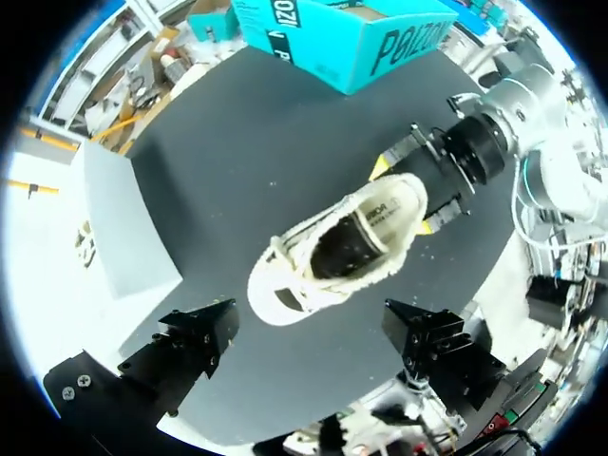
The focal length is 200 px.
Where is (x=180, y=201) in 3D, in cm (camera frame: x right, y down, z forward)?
(-20.5, -5.0, 27.0)

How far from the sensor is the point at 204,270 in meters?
0.269

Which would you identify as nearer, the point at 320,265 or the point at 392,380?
the point at 320,265

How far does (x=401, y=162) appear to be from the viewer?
0.267m

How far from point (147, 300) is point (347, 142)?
0.365m

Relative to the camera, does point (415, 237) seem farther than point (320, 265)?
Yes

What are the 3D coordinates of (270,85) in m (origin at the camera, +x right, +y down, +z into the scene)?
(-0.067, -0.253, 0.272)

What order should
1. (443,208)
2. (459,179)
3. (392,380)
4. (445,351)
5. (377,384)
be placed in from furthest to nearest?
1. (392,380)
2. (377,384)
3. (443,208)
4. (459,179)
5. (445,351)

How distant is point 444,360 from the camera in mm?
49

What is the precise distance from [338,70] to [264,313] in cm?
35.1

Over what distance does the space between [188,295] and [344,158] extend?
31.9cm

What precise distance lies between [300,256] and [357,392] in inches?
11.29

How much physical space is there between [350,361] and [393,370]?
0.089 metres

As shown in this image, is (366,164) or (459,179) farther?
(366,164)

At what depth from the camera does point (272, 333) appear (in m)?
0.266

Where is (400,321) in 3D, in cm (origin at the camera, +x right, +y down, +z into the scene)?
(4.2, 4.1, 8.0)

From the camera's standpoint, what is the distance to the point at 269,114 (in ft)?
0.890

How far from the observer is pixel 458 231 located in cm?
26.5

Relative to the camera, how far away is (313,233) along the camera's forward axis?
178 millimetres

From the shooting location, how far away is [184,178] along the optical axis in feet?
0.889

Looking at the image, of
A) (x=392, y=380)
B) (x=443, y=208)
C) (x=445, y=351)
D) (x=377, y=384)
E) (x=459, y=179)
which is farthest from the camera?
(x=392, y=380)

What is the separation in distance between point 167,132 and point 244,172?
201 millimetres

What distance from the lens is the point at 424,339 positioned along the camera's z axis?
0.202 ft
